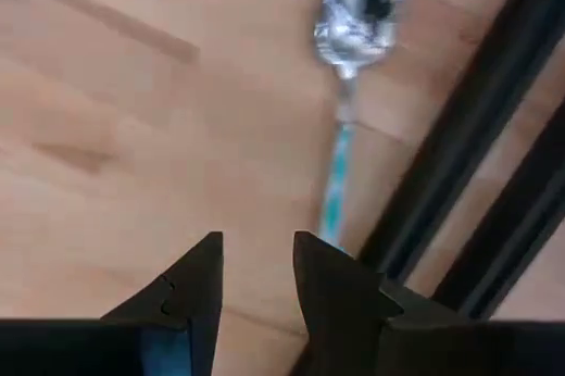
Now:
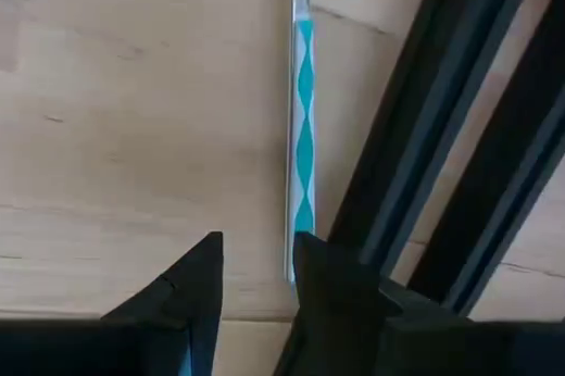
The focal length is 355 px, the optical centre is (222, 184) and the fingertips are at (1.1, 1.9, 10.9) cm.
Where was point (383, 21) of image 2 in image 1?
[401, 135]
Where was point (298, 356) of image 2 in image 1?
[311, 359]
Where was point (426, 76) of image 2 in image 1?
[426, 177]
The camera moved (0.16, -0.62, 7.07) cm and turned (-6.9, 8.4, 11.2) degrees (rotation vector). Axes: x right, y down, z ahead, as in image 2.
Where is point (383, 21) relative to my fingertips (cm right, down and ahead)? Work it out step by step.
Same point in image 1: (401, 135)
Lens distortion: small
With the camera's turn undone = (401, 135) rotated by (6.9, -8.4, -11.2) degrees = (328, 67)
Disparity in x = 328 - 383 = -55 px
Pixels from centre = 328 - 222 = 106 px
Depth = (focal length * move right - pixels from centre * move ahead) / disparity = (355 * 0.16 - 106 * 7.07) / (-55) = (56.8 - 749.42) / (-55) = -692.62 / (-55) = 12.6 cm
Right of the camera = (x - centre x) * depth / focal length = (383 - 222) * 12.6 / 355 = 5.7 cm
Down from the camera = (y - centre y) * depth / focal length = (21 - 184) * 12.6 / 355 = -5.8 cm
From the fingertips = (right, down, depth) - fingertips = (5.7, -5.8, 12.6) - (1.1, 1.9, 10.9) = (4.6, -7.7, 1.7) cm
Between the fingers? no
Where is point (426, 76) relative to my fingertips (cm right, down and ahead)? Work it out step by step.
Same point in image 1: (426, 177)
Lens distortion: small
With the camera's turn undone = (426, 177) rotated by (6.9, -8.4, -11.2) degrees = (356, 103)
Disparity in x = 356 - 426 = -70 px
Pixels from centre = 356 - 222 = 134 px
Depth = (focal length * move right - pixels from centre * move ahead) / disparity = (355 * 0.16 - 134 * 7.07) / (-70) = (56.8 - 947.38) / (-70) = -890.58 / (-70) = 12.7 cm
Right of the camera = (x - centre x) * depth / focal length = (426 - 222) * 12.7 / 355 = 7.3 cm
Down from the camera = (y - centre y) * depth / focal length = (76 - 184) * 12.7 / 355 = -3.9 cm
From the fingertips = (right, down, depth) - fingertips = (7.3, -3.9, 12.7) - (1.1, 1.9, 10.9) = (6.2, -5.8, 1.8) cm
Between the fingers? no
